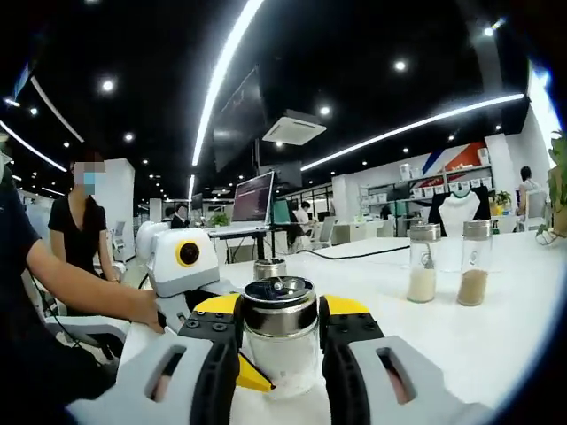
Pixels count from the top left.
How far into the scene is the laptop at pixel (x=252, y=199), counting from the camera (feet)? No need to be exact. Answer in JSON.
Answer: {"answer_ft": 3}
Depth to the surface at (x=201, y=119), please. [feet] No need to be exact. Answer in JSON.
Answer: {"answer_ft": 8}
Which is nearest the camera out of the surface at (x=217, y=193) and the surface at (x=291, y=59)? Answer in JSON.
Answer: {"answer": "surface at (x=291, y=59)"}
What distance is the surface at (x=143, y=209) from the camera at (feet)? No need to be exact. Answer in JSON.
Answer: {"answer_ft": 16}
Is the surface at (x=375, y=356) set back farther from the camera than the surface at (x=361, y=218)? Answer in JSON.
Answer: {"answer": false}
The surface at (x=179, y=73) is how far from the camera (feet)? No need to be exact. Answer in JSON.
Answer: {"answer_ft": 5}
